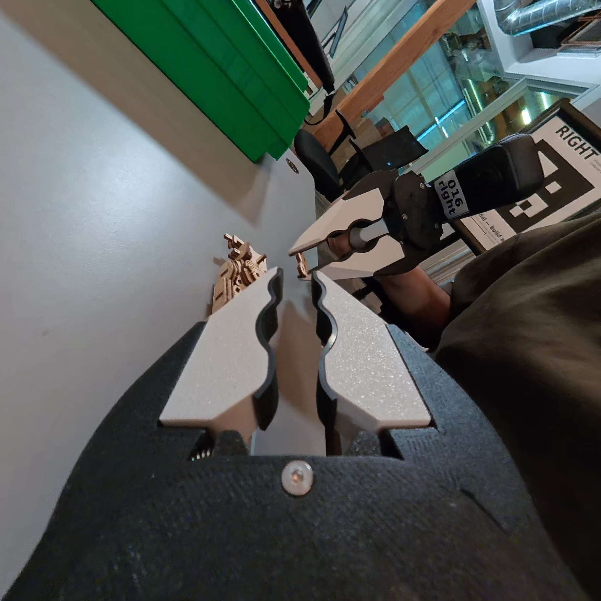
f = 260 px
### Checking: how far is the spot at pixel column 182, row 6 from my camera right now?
roughly 25.1 centimeters

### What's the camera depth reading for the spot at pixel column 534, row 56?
roughly 292.0 centimeters

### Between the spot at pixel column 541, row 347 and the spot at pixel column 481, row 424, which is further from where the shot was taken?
the spot at pixel column 541, row 347

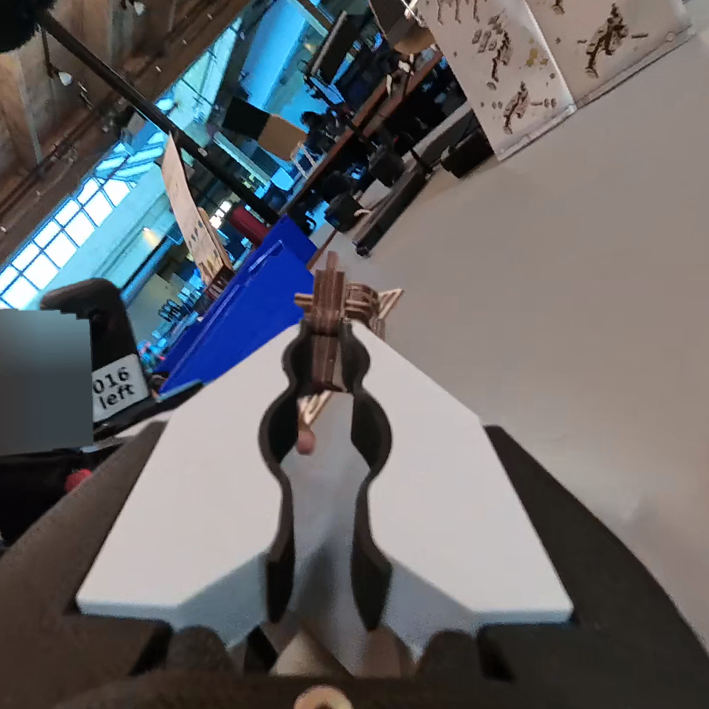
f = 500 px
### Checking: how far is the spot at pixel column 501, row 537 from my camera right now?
roughly 7.3 centimeters

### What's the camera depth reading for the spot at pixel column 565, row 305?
roughly 26.9 centimeters

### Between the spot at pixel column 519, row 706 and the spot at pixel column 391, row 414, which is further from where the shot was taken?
the spot at pixel column 391, row 414

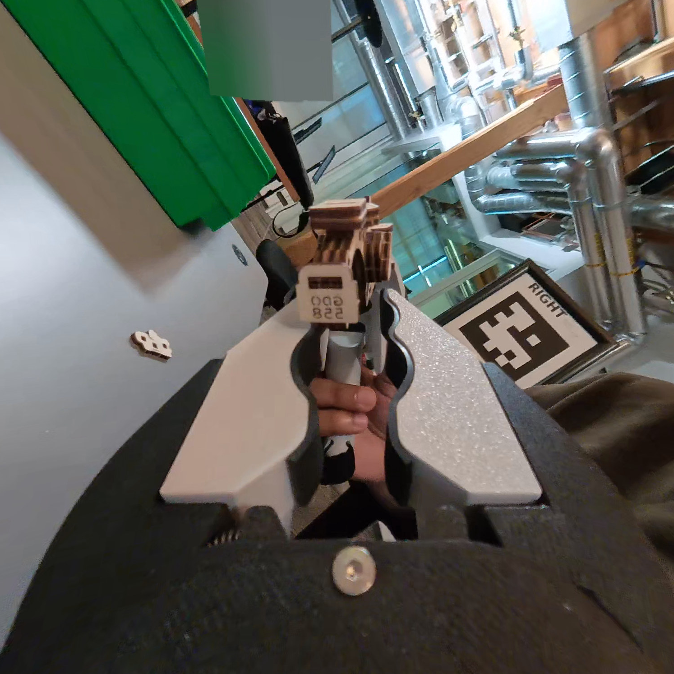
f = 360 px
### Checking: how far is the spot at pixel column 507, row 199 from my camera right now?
roughly 349.2 centimeters

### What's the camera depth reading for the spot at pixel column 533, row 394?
roughly 35.2 centimeters

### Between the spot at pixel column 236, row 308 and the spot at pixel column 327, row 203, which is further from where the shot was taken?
the spot at pixel column 236, row 308

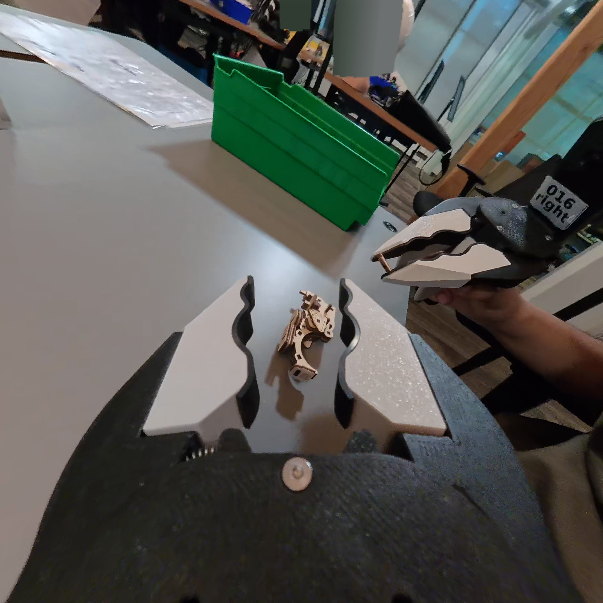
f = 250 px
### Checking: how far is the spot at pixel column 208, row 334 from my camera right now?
roughly 9.1 centimeters

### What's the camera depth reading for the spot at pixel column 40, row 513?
roughly 10.7 centimeters

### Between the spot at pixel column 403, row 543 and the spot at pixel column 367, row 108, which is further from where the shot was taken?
the spot at pixel column 367, row 108

